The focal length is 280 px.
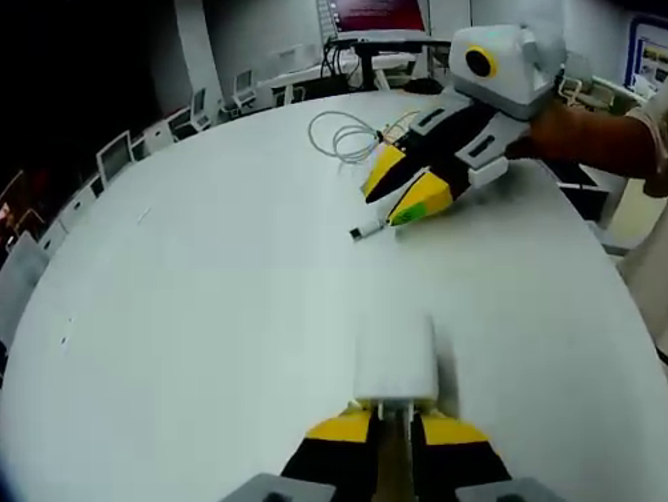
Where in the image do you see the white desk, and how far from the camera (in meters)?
(208, 309), 0.202 meters

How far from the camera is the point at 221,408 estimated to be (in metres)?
0.141

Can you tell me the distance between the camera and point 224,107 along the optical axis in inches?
140.51

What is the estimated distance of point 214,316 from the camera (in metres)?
0.195

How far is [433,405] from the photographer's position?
9.2cm

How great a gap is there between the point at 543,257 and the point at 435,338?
106 mm

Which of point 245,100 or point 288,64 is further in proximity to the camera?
point 245,100

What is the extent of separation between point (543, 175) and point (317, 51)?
251.1cm

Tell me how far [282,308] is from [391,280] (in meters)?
0.076

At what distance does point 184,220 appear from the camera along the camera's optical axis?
0.329 metres

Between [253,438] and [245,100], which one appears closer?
[253,438]

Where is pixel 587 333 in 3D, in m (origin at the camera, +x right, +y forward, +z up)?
(0.149, 0.111, -0.047)

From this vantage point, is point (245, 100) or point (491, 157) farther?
point (245, 100)

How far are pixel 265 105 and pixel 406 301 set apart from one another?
4377 mm

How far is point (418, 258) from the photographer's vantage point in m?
0.189

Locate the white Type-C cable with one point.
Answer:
(371, 231)

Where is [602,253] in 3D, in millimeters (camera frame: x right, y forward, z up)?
(209, 147, 4)

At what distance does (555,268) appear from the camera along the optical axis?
0.497 feet

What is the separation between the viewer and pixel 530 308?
0.450ft

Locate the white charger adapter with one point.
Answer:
(397, 361)
